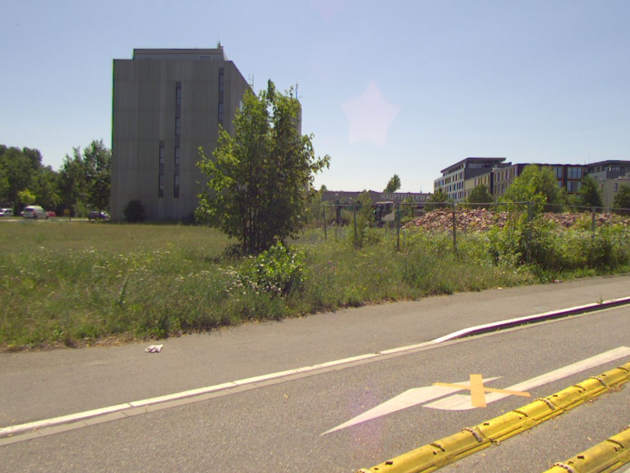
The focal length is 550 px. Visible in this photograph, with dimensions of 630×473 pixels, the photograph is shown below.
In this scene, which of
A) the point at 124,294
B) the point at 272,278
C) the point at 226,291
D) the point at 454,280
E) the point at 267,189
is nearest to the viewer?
the point at 124,294

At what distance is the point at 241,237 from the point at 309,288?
8.79 m

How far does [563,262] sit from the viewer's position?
15455 millimetres

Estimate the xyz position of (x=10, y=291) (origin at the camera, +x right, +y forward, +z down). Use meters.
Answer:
(-4.65, 8.49, 0.81)

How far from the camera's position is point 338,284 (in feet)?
31.2

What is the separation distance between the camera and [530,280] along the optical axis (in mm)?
13022

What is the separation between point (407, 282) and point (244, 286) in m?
3.63

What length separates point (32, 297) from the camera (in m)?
8.18

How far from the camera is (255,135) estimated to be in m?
15.6

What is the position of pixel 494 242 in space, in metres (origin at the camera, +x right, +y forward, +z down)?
(5.07, 15.29, 0.16)

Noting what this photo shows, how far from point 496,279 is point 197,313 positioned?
7542 millimetres

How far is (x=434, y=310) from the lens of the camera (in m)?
8.86

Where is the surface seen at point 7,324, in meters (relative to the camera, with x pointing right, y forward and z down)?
(-3.61, 6.52, 0.99)

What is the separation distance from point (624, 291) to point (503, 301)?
12.4 ft

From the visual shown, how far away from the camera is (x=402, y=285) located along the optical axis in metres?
10.3

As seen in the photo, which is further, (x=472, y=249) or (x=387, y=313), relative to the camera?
(x=472, y=249)

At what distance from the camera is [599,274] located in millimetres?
15253

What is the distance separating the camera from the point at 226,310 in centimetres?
777

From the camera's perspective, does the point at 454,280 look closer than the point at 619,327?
No

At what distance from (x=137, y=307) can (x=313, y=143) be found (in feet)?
34.2

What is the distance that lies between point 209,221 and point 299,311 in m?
8.40

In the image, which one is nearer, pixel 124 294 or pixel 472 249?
pixel 124 294

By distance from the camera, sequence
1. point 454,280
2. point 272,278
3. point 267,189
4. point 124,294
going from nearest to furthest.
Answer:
point 124,294 → point 272,278 → point 454,280 → point 267,189
